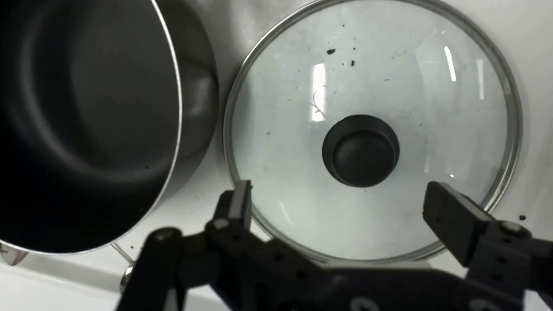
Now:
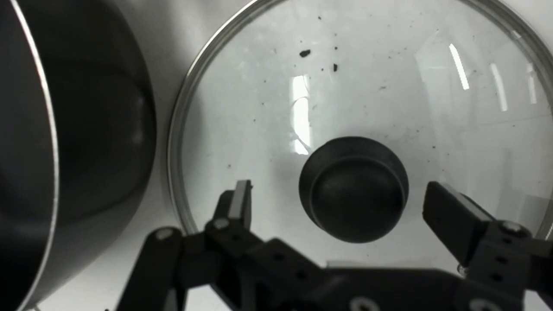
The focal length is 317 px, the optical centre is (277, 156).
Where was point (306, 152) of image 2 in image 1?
[328, 125]
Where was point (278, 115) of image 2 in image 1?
[308, 96]
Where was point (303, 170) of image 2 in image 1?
[326, 138]
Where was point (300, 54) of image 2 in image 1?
[327, 52]
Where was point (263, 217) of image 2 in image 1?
[291, 172]
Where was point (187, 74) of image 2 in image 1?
[243, 63]
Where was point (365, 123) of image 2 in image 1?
[372, 105]
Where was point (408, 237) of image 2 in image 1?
[399, 190]
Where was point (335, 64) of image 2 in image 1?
[353, 60]
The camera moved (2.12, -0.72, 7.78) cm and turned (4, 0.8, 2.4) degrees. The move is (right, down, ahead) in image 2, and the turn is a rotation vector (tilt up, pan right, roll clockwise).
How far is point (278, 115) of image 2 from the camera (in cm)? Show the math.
In image 1: (308, 96)
Lens distortion: small
With the camera's turn undone = (308, 96) rotated by (-4, -0.8, -2.4) degrees = (301, 118)
Disparity in x = 301 - 278 = 23 px
Pixels from centre = 301 - 277 = 24 px
Depth = (focal length * move right - pixels from centre * move ahead) / disparity = (317 * 2.12 - 24 * 7.78) / 23 = (672.04 - 186.72) / 23 = 485.32 / 23 = 21.1 cm
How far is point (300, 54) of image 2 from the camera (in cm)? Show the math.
In image 1: (327, 52)
Lens distortion: small
With the camera's turn undone = (327, 52) rotated by (-4, -0.8, -2.4) degrees = (318, 74)
Disparity in y = 74 - 54 = 20 px
Pixels from centre = 74 - 156 = -82 px
Depth = (focal length * move down - pixels from centre * move ahead) / disparity = (317 * (-0.72) - (-82) * 7.78) / 20 = (-228.24 - (-637.96)) / 20 = 409.72 / 20 = 20.5 cm
